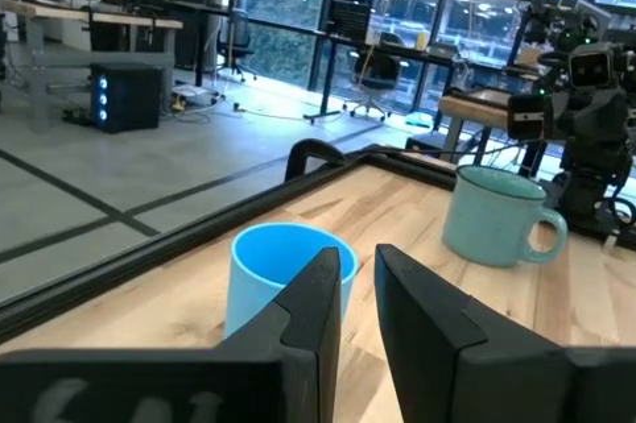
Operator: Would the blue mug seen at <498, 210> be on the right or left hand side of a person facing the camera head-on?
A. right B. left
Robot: B
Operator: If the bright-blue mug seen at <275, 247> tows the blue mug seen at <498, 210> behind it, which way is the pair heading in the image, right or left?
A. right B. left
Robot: B
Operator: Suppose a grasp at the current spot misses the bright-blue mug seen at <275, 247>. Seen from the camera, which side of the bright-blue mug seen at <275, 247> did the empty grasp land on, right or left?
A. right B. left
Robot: A
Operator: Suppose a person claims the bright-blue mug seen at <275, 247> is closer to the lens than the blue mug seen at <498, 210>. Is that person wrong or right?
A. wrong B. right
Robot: B
